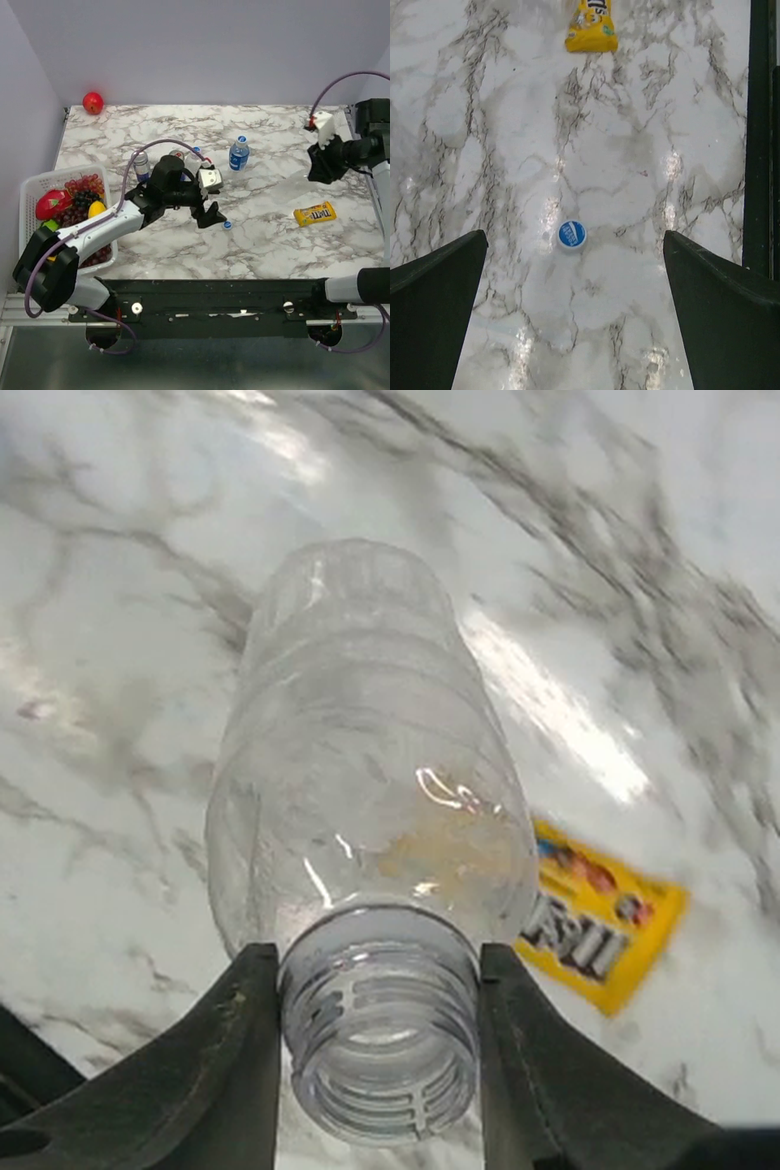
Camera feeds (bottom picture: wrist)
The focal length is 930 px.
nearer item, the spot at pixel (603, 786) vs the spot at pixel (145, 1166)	the spot at pixel (145, 1166)
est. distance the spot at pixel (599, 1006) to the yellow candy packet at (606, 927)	0.039 metres
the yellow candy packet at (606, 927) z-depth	0.397 metres
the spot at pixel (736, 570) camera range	0.395 metres
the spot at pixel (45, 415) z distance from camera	0.386 metres
